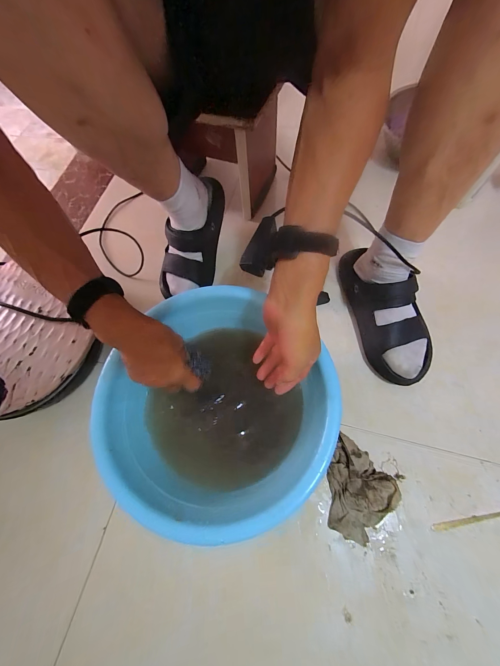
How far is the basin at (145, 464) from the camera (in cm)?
40.2
